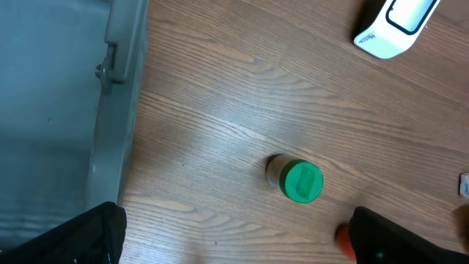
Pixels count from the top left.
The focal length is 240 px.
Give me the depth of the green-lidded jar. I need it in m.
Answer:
~0.360 m
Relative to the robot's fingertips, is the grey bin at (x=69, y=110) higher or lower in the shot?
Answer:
higher
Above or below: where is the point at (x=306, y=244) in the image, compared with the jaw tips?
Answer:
below
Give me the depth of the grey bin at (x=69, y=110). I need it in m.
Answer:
~0.359 m
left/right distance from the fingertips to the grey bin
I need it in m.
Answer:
0.254 m to the left
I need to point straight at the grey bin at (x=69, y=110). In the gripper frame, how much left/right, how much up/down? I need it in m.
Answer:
0.254 m to the left, 0.055 m down
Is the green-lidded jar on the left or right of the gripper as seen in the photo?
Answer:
right
